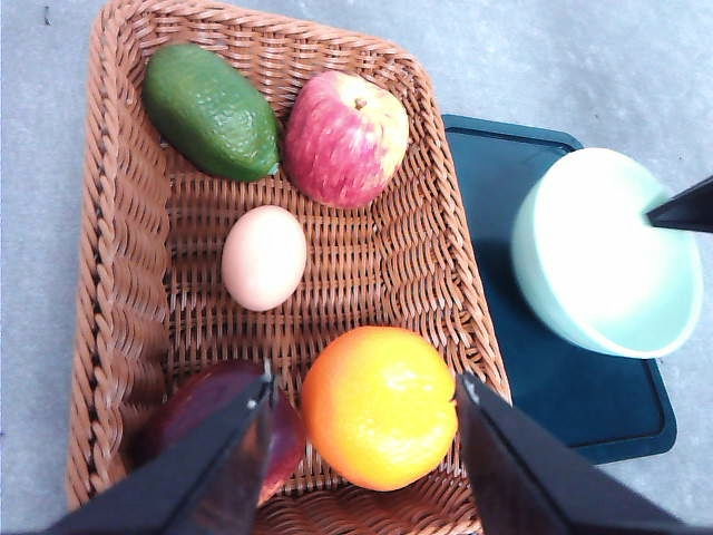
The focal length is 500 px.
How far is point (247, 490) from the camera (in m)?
0.103
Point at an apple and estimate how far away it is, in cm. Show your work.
Position in the image: (348, 125)
Opposite edges: (320, 202), (368, 82)
Size in the image = √((368 - 320)² + (202 - 82)²) = 129 px
Physical size ≈ 7.5 cm
Distance = focal length · physical size / size in the image = 500 · 7.5 / 129 = 29.1 cm
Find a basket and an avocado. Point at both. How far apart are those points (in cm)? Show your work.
Basket: at (390, 262), depth ≈ 32.3 cm
Avocado: at (204, 106), depth ≈ 26.3 cm
Gap in the image plane ≈ 12.7 cm
Depth gap = 32.3 - 26.3 = 6.0 cm
Total distance = √(gap in the image plane² + depth gap²) = √(12.7² + 6.0²) = 14.0 cm
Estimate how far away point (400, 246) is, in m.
0.320
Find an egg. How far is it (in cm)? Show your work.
Position in the image: (265, 244)
Opposite edges: (264, 206), (264, 310)
Size in the image = 310 - 206 = 104 px
Physical size ≈ 5.6 cm
Distance = focal length · physical size / size in the image = 500 · 5.6 / 104 = 26.9 cm
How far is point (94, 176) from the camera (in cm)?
22.7
